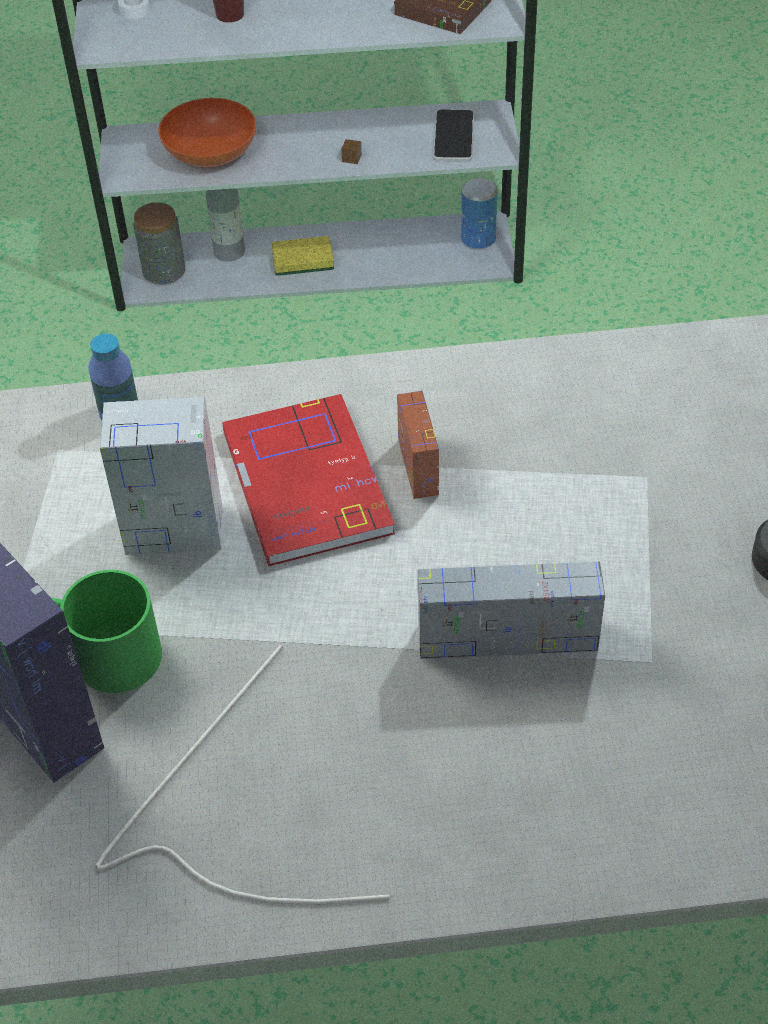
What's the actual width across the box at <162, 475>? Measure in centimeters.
11 centimetres
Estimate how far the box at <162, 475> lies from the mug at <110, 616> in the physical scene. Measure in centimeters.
15 centimetres
